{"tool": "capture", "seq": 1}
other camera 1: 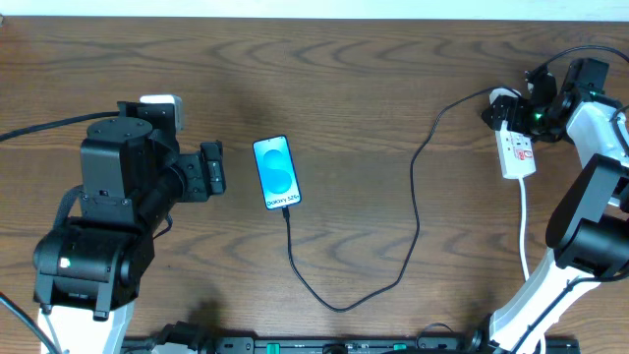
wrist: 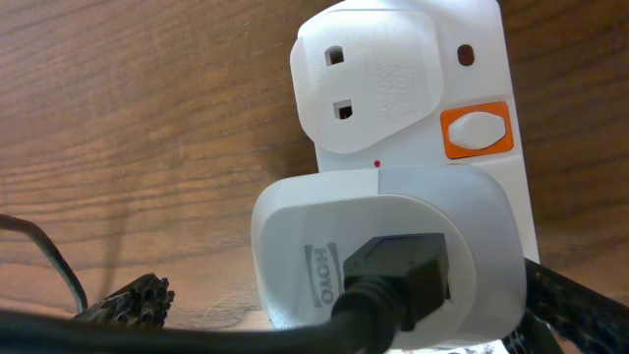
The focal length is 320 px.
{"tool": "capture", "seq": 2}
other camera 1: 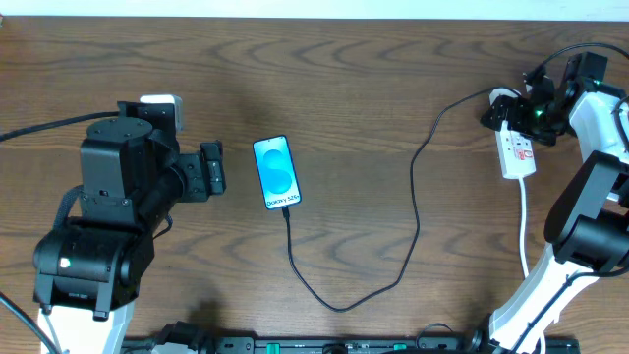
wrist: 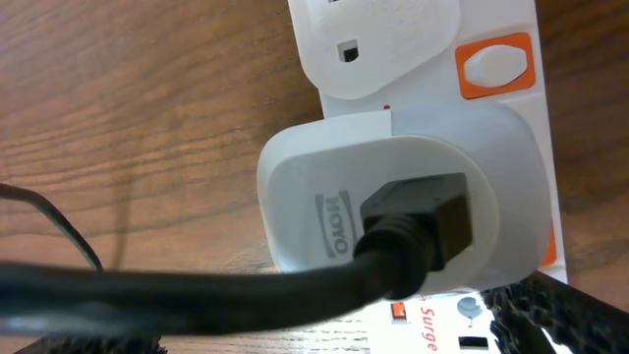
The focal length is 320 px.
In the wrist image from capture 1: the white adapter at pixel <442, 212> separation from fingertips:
4.7cm
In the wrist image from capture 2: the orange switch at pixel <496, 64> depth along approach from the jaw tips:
2.4cm
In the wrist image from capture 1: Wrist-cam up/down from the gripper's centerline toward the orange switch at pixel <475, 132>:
up
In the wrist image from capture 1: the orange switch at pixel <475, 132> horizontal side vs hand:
right
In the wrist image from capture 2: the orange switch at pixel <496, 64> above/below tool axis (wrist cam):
6.2cm up
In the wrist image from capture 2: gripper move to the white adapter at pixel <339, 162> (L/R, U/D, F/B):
0.7cm to the right, 4.3cm up, 0.3cm back
